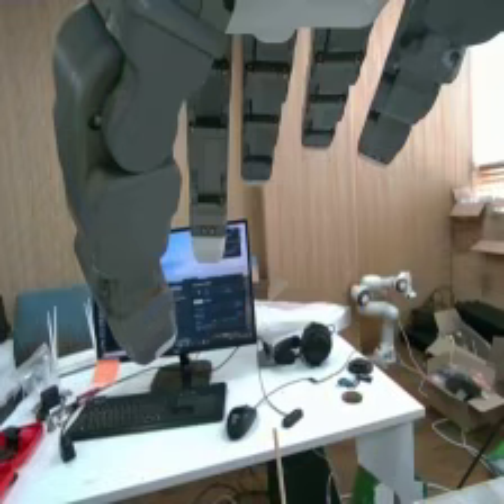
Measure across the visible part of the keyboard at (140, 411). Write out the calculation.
Physical size: about 42.6 cm
Edges: (78, 420), (223, 401)
Size in the image = sqrt((223 - 78)^2 + (420 - 401)^2) = 146 px
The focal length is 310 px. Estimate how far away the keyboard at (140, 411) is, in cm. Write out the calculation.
Distance from the camera = focal length * physical size / size in the image = 310 * 42.6 / 146 = 90.5 cm
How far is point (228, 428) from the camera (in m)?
0.780
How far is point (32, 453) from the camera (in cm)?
80.3
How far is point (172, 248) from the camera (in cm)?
106.4
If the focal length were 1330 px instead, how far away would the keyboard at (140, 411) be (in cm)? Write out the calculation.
Distance from the camera = focal length * physical size / size in the image = 1330 * 42.6 / 146 = 388.1 cm
